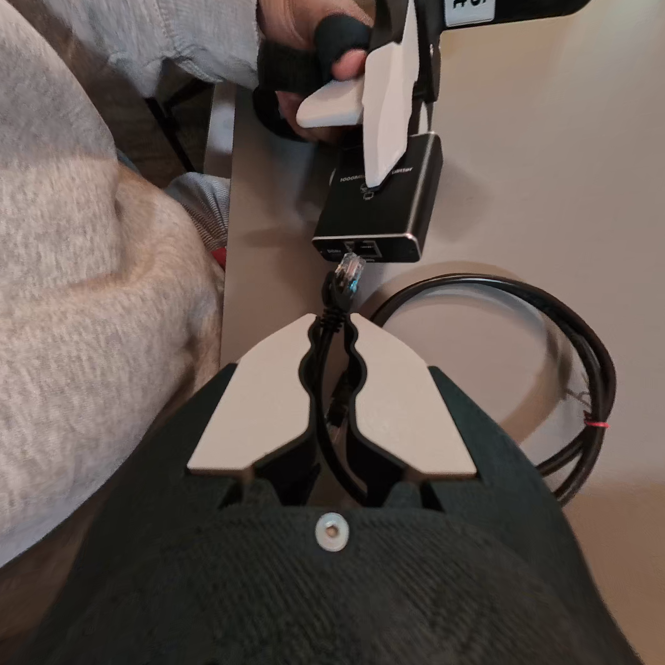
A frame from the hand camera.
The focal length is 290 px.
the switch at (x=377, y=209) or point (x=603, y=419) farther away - point (x=603, y=419)
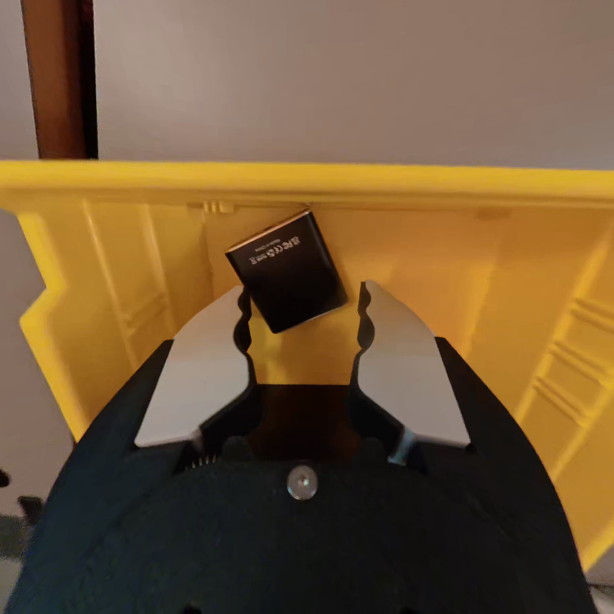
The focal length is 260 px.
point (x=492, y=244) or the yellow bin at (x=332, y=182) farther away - point (x=492, y=244)
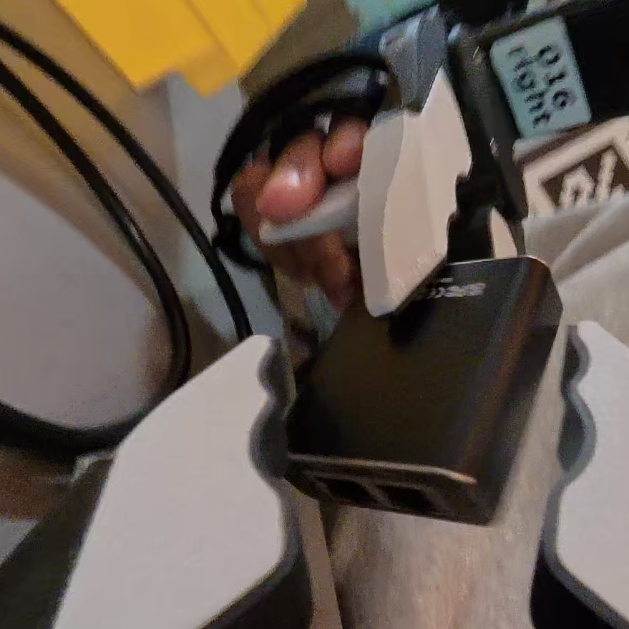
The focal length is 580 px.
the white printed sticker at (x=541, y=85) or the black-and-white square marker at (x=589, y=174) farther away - the black-and-white square marker
